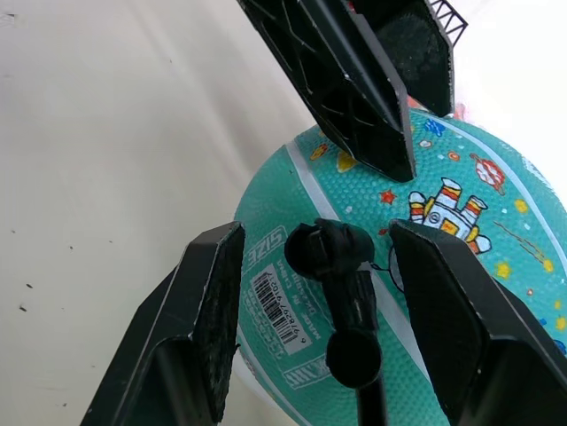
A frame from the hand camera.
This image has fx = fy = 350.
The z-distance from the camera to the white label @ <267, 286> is 11.6 centimetres.
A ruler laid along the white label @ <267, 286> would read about 2.8 centimetres.
